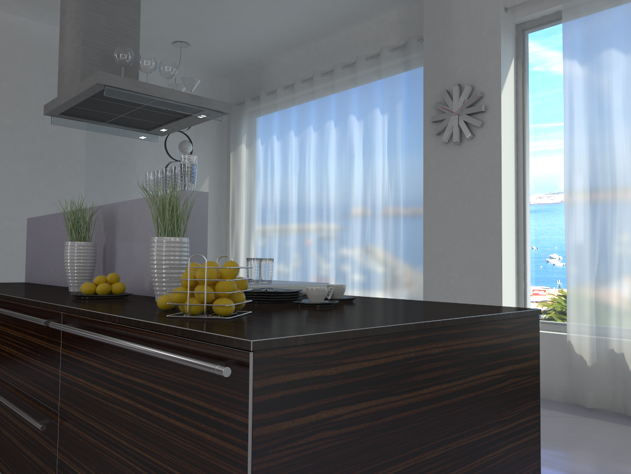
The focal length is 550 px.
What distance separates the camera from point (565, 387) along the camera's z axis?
13.2 ft

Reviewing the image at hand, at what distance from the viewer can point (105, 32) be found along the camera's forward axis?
137 inches

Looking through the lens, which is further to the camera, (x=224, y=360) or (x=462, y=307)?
(x=462, y=307)

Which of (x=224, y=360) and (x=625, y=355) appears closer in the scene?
(x=224, y=360)

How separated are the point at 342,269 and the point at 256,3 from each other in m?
2.74

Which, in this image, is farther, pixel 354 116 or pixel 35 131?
pixel 354 116

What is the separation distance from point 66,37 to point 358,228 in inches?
121

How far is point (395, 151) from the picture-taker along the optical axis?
523 cm

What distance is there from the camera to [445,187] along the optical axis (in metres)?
4.69

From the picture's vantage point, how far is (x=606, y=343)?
3.80 meters

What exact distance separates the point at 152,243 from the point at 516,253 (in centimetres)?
329

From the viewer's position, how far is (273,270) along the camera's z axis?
6.54 m

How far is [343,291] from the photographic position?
2.23 m

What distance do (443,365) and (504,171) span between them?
3.17 m

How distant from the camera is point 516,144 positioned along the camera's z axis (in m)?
4.50

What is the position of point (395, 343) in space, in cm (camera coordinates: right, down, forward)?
(21, 27, 140)

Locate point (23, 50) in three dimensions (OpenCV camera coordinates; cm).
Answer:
(-265, -169, 495)

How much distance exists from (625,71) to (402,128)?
196 cm

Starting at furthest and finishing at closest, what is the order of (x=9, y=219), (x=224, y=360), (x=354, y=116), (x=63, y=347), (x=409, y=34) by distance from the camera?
(x=354, y=116) → (x=409, y=34) → (x=9, y=219) → (x=63, y=347) → (x=224, y=360)

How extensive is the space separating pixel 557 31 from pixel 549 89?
0.45 meters

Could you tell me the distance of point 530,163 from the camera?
4436 millimetres

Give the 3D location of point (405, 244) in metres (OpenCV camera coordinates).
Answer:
(0.83, 0.07, 5.08)

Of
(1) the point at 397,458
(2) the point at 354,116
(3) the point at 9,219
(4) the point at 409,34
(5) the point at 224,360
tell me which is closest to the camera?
(5) the point at 224,360
